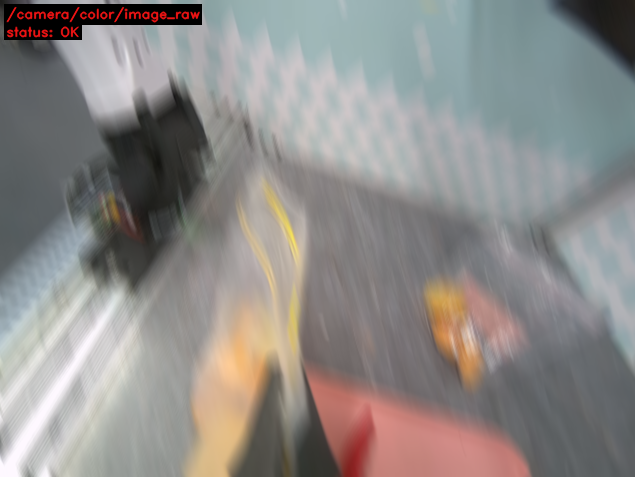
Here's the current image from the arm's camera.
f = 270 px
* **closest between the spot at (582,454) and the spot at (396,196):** spot at (582,454)
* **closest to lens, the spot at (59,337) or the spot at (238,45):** spot at (59,337)
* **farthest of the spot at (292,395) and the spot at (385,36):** spot at (385,36)
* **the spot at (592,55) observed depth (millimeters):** 460
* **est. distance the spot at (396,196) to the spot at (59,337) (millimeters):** 539
